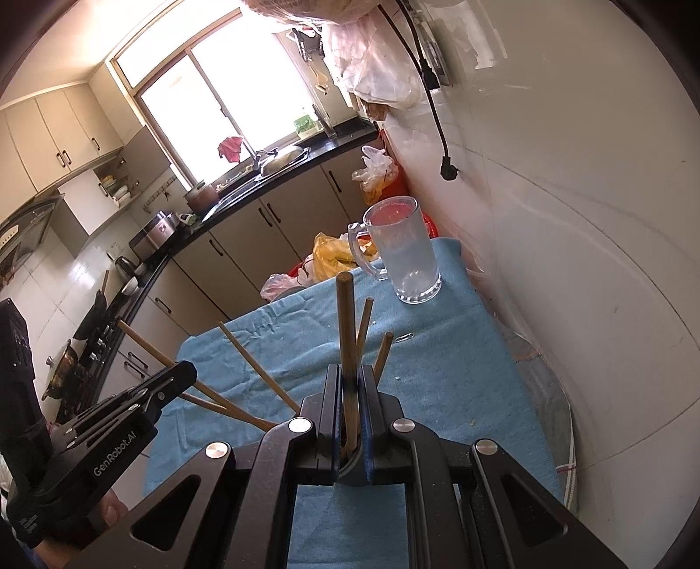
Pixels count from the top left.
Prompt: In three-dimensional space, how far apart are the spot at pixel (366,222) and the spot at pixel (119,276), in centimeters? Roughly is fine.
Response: Roughly 198 centimeters.

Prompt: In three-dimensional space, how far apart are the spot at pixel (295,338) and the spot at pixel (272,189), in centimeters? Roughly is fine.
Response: Roughly 107 centimeters.

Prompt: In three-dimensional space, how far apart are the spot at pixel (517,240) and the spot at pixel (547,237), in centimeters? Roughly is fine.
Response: Roughly 10 centimeters.

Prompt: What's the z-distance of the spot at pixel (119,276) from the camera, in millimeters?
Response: 1432 millimeters, roughly.

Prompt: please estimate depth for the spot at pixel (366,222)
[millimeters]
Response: I'd say 360 millimeters.

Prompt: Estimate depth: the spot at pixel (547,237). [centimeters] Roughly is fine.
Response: Roughly 28 centimeters from the viewpoint.

